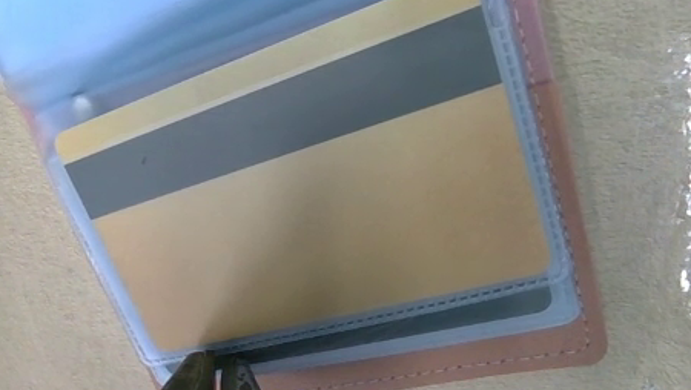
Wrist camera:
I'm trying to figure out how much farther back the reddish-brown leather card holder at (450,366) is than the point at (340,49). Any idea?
about 3.5 centimetres

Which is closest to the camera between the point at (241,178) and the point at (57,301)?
the point at (241,178)

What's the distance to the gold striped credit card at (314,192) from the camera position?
about 12.5 centimetres

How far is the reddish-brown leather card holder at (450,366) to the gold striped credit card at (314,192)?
about 5.5 centimetres

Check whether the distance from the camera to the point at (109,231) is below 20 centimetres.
yes

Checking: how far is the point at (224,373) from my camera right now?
about 12.1 centimetres

